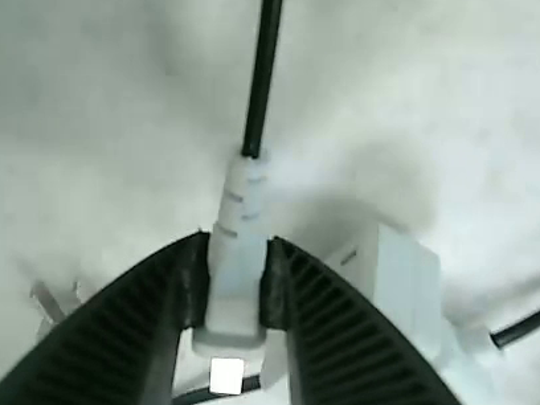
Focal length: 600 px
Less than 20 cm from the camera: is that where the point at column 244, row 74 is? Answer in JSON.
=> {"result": true}
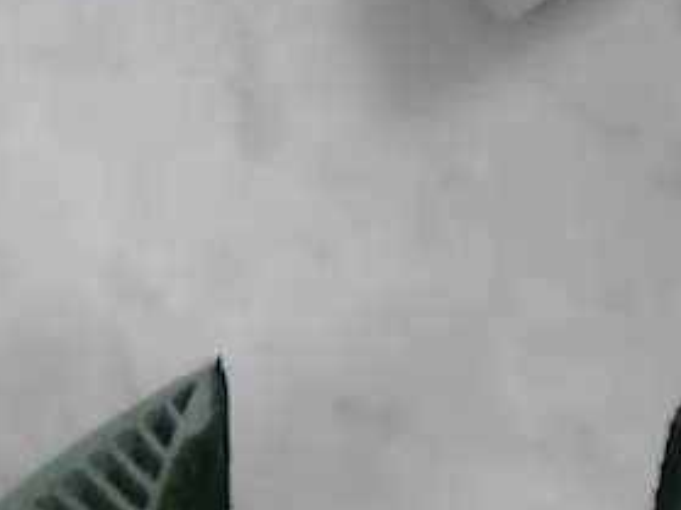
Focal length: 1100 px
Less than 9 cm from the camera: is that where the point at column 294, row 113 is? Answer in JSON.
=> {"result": false}
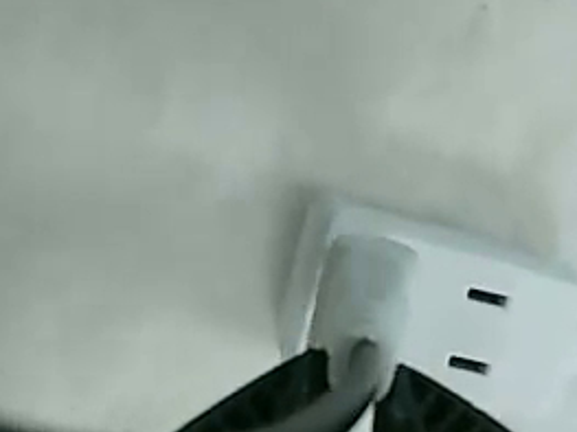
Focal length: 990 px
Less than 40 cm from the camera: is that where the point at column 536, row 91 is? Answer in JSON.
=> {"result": true}
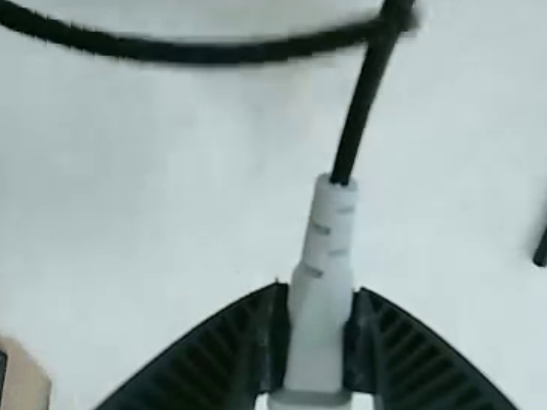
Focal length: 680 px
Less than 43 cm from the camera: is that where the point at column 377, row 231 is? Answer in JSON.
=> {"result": true}
